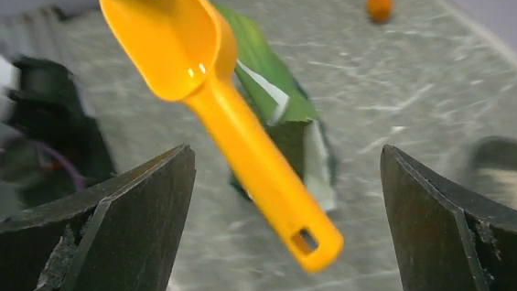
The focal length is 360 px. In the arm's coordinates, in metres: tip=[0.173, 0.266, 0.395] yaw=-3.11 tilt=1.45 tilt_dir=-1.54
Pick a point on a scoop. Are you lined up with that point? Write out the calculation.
Scoop: at (177, 40)
Where the gripper would land if lowered straight down: (285, 181)
Offset right in the image ≈ -0.072 m
Offset up in the image ≈ 0.096 m
Image right, in the arm's axes = (cos(yaw), sin(yaw)) = (cos(-3.11), sin(-3.11)) = (-1.000, -0.032)
Image up, in the arm's axes = (-sin(yaw), cos(yaw)) = (0.032, -1.000)
Move = offset right × image right + offset up × image up = -0.072 × (-1.000, -0.032) + 0.096 × (0.032, -1.000) = (0.075, -0.094) m
Target = tip + move = (0.173, 0.266) + (0.075, -0.094) = (0.248, 0.172) m
Distance to move = √(0.075² + (-0.094)²) = 0.120 m
Lined up (within 0.02 m)? 0.120 ≥ 0.02, so no
